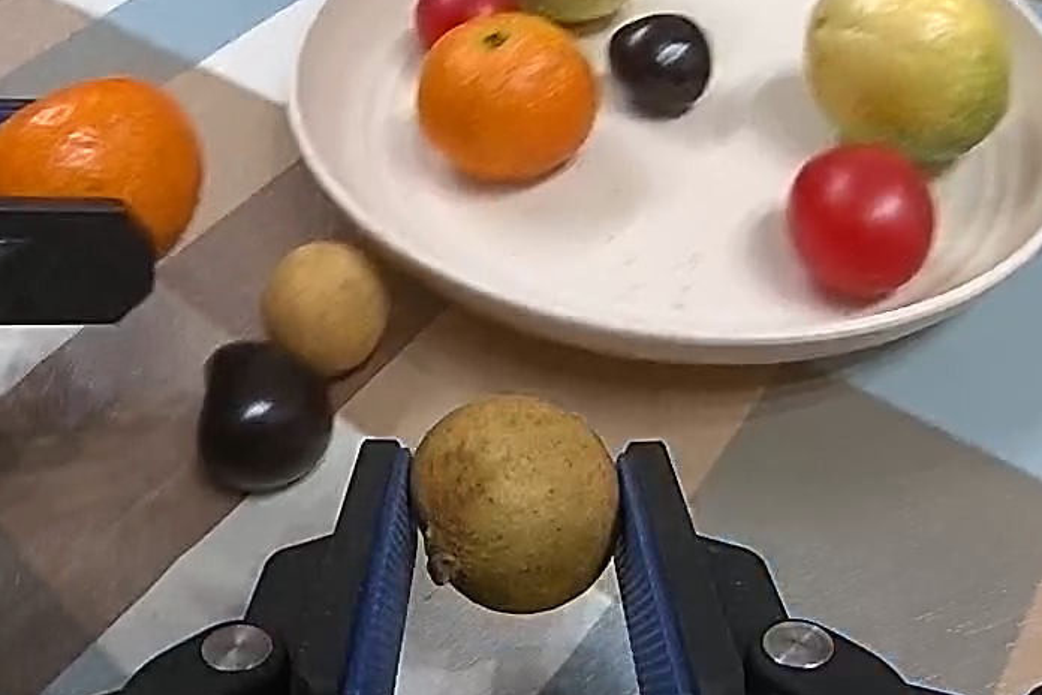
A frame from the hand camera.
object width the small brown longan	1 inch
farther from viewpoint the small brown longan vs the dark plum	the dark plum
